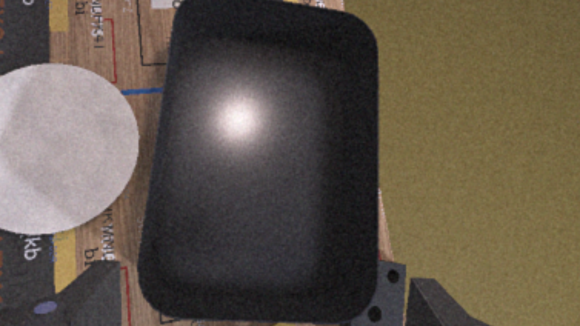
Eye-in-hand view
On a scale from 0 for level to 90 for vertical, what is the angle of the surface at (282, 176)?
0°
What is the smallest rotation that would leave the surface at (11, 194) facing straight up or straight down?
18°
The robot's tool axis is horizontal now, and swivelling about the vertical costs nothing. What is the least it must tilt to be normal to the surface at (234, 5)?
0°
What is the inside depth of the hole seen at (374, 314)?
1.9 cm
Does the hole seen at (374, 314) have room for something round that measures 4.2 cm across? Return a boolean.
false
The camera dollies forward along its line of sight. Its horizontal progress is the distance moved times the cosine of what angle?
74°
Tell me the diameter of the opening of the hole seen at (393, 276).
1.9 cm
